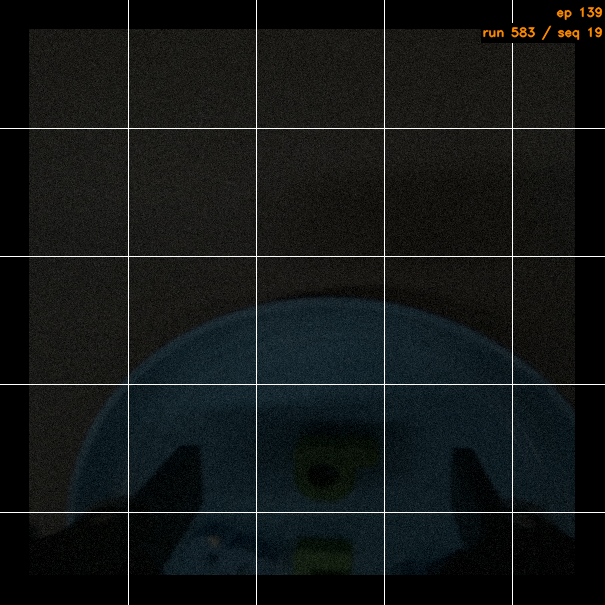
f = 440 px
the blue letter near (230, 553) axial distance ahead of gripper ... 0.011 meters
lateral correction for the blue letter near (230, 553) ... left
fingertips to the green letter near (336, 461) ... right: 0.004 meters / up: 0.005 meters / forward: 0.000 meters
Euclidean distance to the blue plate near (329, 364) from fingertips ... 0.041 meters
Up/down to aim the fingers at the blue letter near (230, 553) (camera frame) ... down
